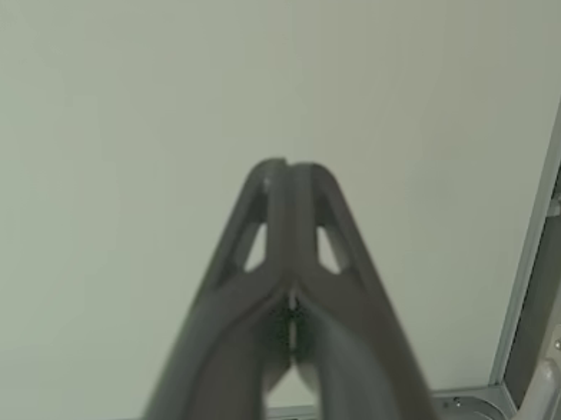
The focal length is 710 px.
> Can you tell how far the spot at pixel (x=254, y=97) is from the camera? Answer in inches.
Roughly 28 in from the viewpoint.
> Who is nearer to the camera, the spot at pixel (x=95, y=292) or the spot at pixel (x=215, y=2)?
The nearer one is the spot at pixel (x=215, y=2).
> Tell me the distance from the camera to the spot at pixel (x=296, y=89). Answer in inches.
The spot at pixel (x=296, y=89) sits about 28 in away.
> Compute the depth of the spot at pixel (x=46, y=186) in camera coordinates. Answer in inches.
About 29 in from the camera.
